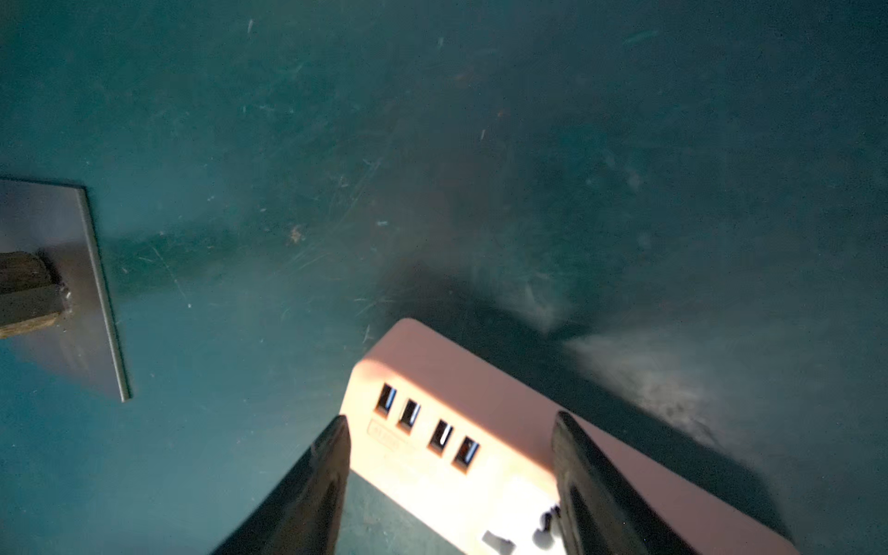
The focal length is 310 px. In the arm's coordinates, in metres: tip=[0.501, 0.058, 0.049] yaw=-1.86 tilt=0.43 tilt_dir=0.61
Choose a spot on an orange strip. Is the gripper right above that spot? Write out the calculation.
Orange strip: at (480, 384)
Spot straight below the gripper: (451, 426)
Error right in the picture ≈ 0.007 m
Error up in the picture ≈ 0.009 m
Picture right, in the arm's axes = (cos(yaw), sin(yaw)) = (cos(-1.86), sin(-1.86)) = (-0.285, -0.958)
Picture up, in the arm's axes = (-sin(yaw), cos(yaw)) = (0.958, -0.285)
Move = error right * picture right + error up * picture up = 0.007 * (-0.285, -0.958) + 0.009 * (0.958, -0.285) = (0.007, -0.009) m
Goal = tip + move = (0.501, 0.058) + (0.007, -0.009) = (0.508, 0.049) m
Length of the move = sqrt(0.007^2 + (-0.009)^2) = 0.011 m
Lined up (within 0.02 m)? 0.011 < 0.02, so yes
